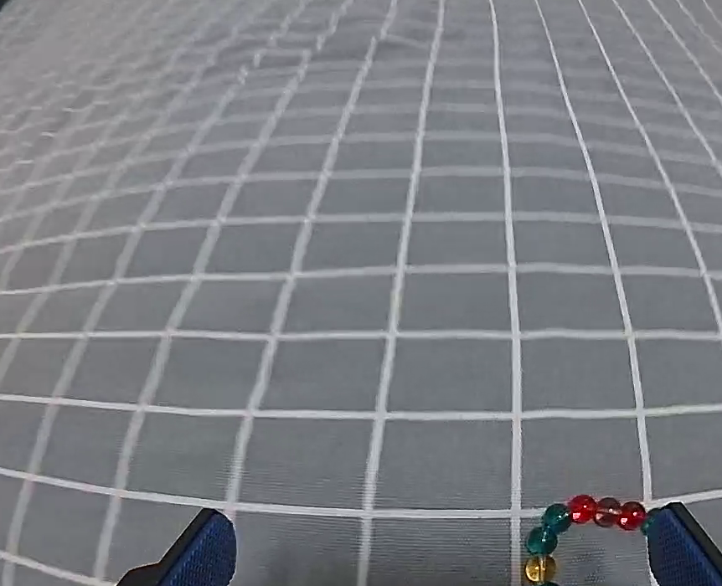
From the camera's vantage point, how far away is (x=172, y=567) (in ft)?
0.272

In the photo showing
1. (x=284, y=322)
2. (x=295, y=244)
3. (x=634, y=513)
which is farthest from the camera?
(x=295, y=244)

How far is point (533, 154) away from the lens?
281 mm

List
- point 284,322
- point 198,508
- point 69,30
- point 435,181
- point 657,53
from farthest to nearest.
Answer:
1. point 69,30
2. point 657,53
3. point 435,181
4. point 284,322
5. point 198,508

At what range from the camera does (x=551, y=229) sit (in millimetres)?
238

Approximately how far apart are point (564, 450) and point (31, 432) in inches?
8.87

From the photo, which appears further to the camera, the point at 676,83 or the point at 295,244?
the point at 676,83

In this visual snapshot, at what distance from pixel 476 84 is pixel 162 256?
238 mm

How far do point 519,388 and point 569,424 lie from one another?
0.92 inches

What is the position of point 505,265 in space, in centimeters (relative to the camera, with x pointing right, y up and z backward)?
(6.4, 1.3, -22.4)

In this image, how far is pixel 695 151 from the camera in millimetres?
284

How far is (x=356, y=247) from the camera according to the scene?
24.1 centimetres

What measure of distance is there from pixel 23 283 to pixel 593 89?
0.403 meters

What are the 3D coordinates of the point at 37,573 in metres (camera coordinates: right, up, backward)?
(-0.134, -0.100, -0.152)

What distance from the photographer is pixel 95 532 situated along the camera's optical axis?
0.532ft

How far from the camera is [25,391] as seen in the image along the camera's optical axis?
209mm

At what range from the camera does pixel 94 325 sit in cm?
23.0

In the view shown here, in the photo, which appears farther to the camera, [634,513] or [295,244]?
[295,244]

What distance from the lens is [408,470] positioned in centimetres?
16.7

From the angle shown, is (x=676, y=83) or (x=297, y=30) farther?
(x=297, y=30)

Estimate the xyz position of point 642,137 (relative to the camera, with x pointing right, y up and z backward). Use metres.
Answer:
(0.179, 0.110, -0.293)

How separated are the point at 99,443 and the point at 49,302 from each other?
10.3 cm

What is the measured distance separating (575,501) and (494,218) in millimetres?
143
